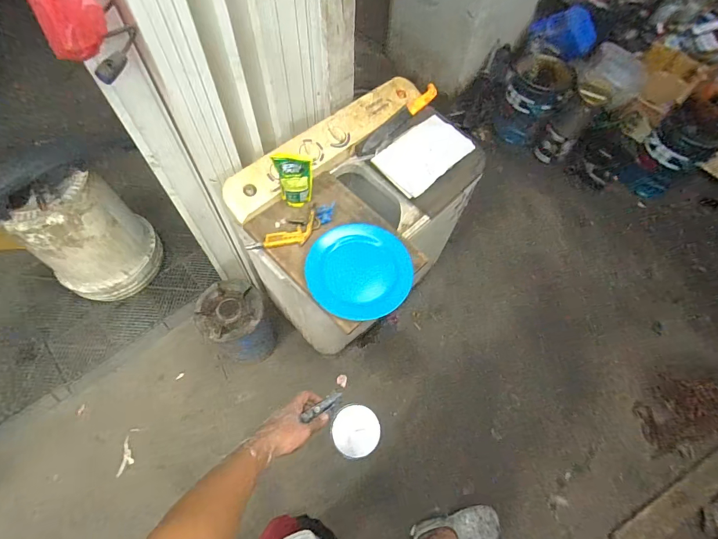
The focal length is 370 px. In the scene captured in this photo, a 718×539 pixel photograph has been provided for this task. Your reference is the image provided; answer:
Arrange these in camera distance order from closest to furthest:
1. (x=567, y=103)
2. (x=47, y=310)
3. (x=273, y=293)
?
(x=273, y=293) < (x=47, y=310) < (x=567, y=103)

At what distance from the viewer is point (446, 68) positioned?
81.18 inches

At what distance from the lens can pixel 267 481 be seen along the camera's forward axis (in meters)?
1.355

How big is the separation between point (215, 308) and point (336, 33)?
898 mm

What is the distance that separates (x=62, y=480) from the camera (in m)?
1.327

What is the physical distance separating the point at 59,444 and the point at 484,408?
165.0 centimetres

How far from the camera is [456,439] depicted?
1490mm

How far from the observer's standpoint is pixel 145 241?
5.098 feet

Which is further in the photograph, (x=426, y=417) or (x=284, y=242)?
(x=426, y=417)

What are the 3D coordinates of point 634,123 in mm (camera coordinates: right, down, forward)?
(1634, -867, 2178)

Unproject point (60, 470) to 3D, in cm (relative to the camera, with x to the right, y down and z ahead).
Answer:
(-109.2, 73.4, 133.9)

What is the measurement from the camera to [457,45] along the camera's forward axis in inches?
76.56

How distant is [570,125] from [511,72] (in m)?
0.436

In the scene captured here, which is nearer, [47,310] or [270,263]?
[270,263]

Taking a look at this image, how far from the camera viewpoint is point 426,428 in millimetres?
1513

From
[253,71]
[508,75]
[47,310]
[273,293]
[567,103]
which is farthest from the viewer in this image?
[508,75]

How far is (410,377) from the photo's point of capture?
5.205 feet

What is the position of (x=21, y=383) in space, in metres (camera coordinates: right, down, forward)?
(-1.283, 0.433, 1.389)

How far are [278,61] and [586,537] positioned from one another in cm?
181.8

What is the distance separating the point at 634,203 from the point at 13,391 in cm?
281.1

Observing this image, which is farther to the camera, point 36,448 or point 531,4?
point 531,4

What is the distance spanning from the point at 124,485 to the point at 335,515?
79.6 centimetres

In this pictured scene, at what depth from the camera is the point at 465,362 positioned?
160.4cm
